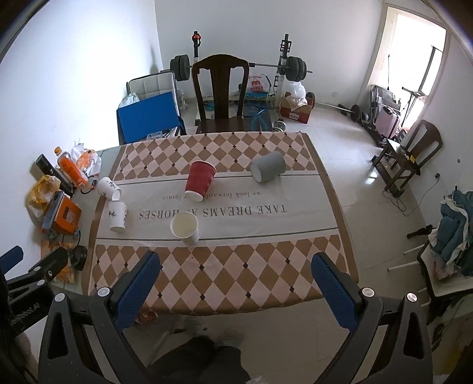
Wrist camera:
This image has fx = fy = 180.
Question: To drag a cursor across this photo from the grey cup at (270, 165) to the printed white cup at (117, 208), which way would you move the mouse, left or right?
Answer: left

Question: If a tool sweeps the printed white cup at (117, 208) rightward in the camera image, does the printed white cup at (117, 208) get closer to the grey cup at (270, 165)?
Answer: yes

